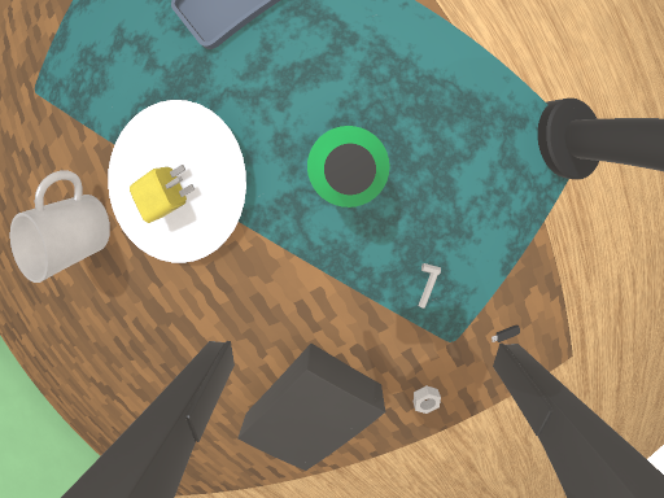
[request] For the fingertips to meet the spot at pixel (464, 189), what sideways, vertical and forward/back shift is required?
(a) right: 11.6 cm / down: 3.2 cm / forward: 22.2 cm (b) left: 11.6 cm / down: 3.2 cm / forward: 22.2 cm (c) left: 11.6 cm / up: 3.2 cm / forward: 22.2 cm (d) right: 11.6 cm / up: 3.2 cm / forward: 22.2 cm
[reply] d
[request] What is the Euclidean distance from the gripper fingertips to the plug @ (506, 333)?
(a) 55.9 cm (b) 32.3 cm
[reply] b
[request] Which gripper-frame move puts the fingers right at the plate @ (205, 169)?
(a) right: 14.2 cm / down: 5.3 cm / forward: 21.8 cm (b) left: 14.2 cm / up: 5.3 cm / forward: 21.8 cm (c) left: 14.2 cm / down: 5.3 cm / forward: 21.8 cm (d) right: 14.2 cm / up: 5.3 cm / forward: 21.8 cm
[reply] b
[request] Which would be closer to the fingertips, the bottle @ (348, 166) or the box @ (313, 410)?
(a) the box (b) the bottle
[reply] b
[request] Which direction along the image's vertical axis must the gripper shift to point at the nut @ (427, 403)?
(a) up (b) down
[reply] b
[request] How far should the end effector advance along its axis to be level with the nut @ (427, 403)?
(a) 22.0 cm (b) 75.1 cm (c) 11.9 cm (d) 40.7 cm
[reply] a
[request] Depth of the mug @ (59, 231) from the viewer?
(a) 152.1 cm (b) 43.3 cm (c) 81.2 cm (d) 23.1 cm
[reply] d
